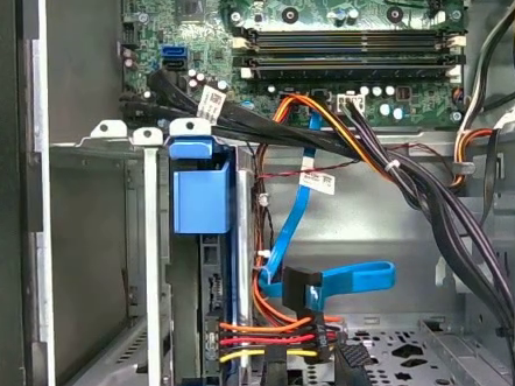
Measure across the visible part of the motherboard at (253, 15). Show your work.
Actual span ~ 24.7 cm
Opposite edges: (122, 15), (465, 15)
Apparent span = 465 - 122 = 343 px
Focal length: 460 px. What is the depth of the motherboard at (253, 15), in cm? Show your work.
Depth = focal length * actual span / apparent span = 460 * 24.7 / 343 = 33.1 cm
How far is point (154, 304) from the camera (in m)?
0.199
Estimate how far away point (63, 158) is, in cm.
24.1
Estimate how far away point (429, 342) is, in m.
0.317
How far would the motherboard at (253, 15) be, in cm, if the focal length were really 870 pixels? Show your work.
Depth = focal length * actual span / apparent span = 870 * 24.7 / 343 = 62.7 cm
